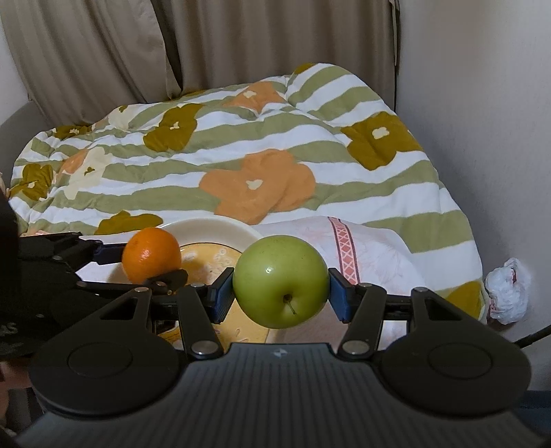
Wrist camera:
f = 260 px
If a sonar at the camera pinged, whose echo would come back first, the small orange fruit at (x=152, y=252) or the green apple? the green apple
In the camera image, which one lacks the other on its left side: the small orange fruit at (x=152, y=252) or the green apple? the small orange fruit
Assuming grippers parked at each side edge of the image and the closer one picks things up, will the right gripper pick up the small orange fruit at (x=152, y=252)? no
